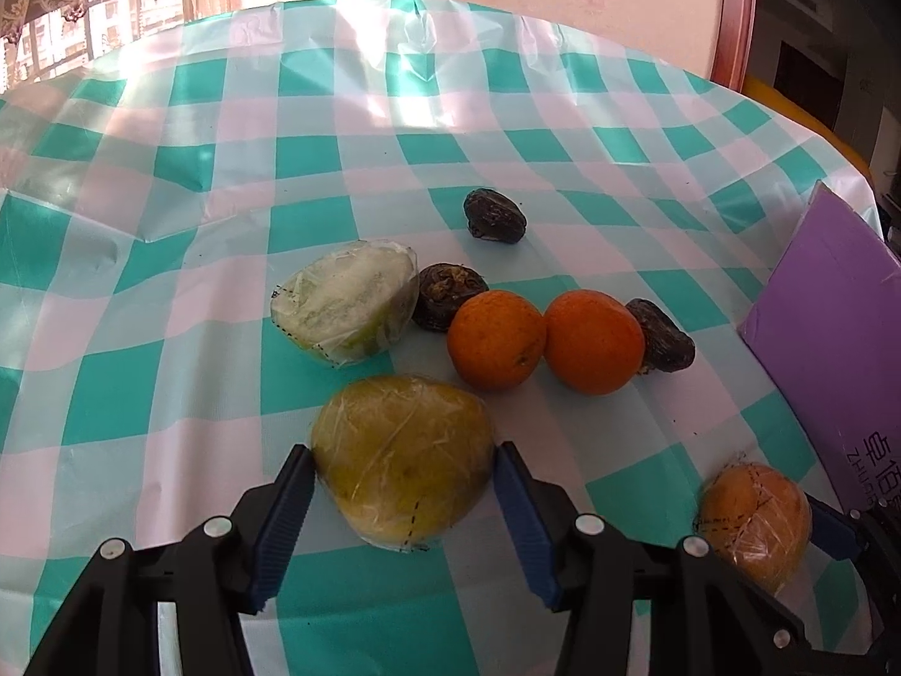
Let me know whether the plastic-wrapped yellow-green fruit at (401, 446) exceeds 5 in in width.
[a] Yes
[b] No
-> b
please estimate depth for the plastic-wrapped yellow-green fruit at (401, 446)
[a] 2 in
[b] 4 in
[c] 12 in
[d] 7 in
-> b
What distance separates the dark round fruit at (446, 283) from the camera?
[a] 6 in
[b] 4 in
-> a
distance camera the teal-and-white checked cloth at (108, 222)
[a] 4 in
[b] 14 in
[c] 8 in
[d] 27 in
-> c
